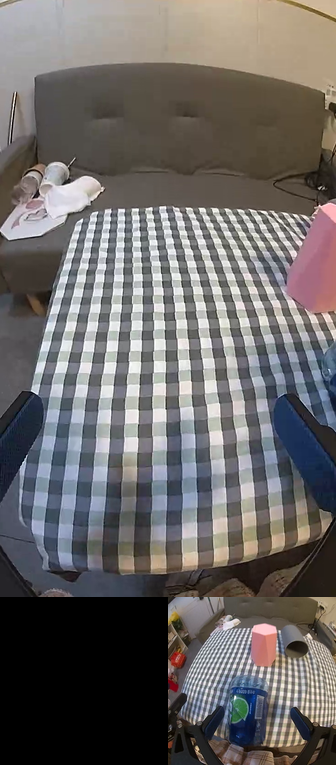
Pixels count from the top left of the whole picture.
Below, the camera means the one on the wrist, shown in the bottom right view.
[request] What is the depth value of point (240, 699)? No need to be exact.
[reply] 109 mm.
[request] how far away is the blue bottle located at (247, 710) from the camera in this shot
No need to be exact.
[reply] 102 mm.
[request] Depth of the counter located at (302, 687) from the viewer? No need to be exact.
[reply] 167 mm.
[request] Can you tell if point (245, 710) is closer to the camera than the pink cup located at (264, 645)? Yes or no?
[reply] Yes.
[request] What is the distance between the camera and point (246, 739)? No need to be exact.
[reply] 87 mm.
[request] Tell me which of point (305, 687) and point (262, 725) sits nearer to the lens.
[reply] Point (262, 725).
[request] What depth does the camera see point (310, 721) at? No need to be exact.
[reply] 59 mm.
